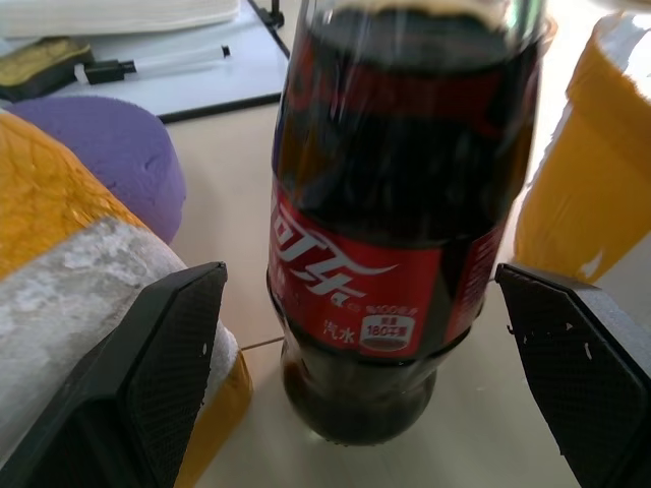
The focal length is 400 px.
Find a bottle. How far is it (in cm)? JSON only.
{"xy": [405, 126], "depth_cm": 6.1}
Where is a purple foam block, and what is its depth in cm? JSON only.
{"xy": [114, 136], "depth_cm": 16.0}
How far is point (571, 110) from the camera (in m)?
0.135
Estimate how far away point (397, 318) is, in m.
0.079
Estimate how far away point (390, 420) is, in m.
0.129
